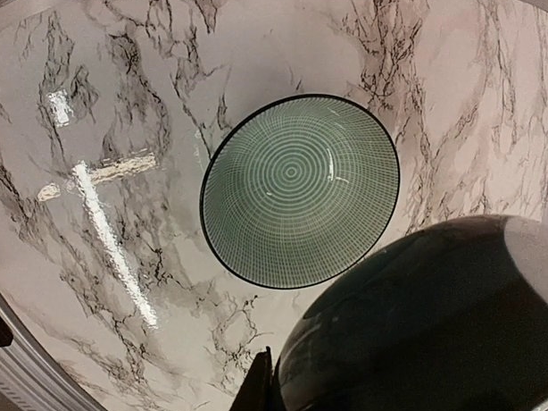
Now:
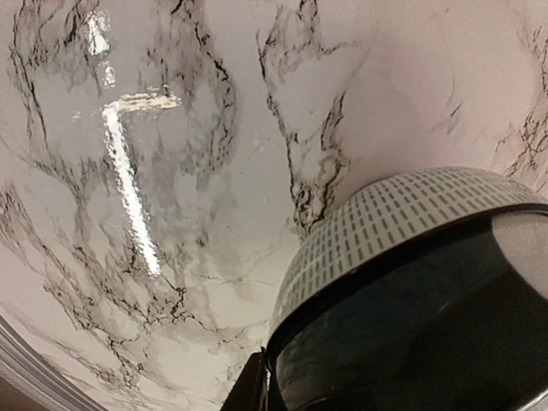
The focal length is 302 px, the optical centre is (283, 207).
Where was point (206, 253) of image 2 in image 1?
[169, 214]
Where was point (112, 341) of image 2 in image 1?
[115, 322]
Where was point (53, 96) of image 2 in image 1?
[66, 128]
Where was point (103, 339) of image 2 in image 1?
[109, 321]
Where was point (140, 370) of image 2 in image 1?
[143, 353]
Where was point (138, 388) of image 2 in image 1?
[146, 380]
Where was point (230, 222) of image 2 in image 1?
[179, 188]
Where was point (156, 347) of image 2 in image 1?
[151, 318]
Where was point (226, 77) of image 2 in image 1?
[159, 100]
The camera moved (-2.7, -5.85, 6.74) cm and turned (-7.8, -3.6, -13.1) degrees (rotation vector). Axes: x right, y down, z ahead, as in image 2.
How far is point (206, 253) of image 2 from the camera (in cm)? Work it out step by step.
Same point in image 1: (169, 214)
Lens distortion: small
Without the rotation = (169, 214) rotated by (7.8, 3.6, 13.1) degrees = (195, 150)
Disparity in y = 150 - 253 = -103 px
Pixels from centre = 150 - 207 = -57 px
Depth = (focal length × move down - pixels from centre × move ahead) / disparity = (302 × (-5.85) - (-57) × 6.74) / (-103) = (-1766.7 - (-384.18)) / (-103) = -1382.52 / (-103) = 13.4 cm
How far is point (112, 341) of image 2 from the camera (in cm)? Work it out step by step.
Same point in image 1: (115, 322)
Lens distortion: too large to triangulate
Estimated depth ≈ 17.1 cm
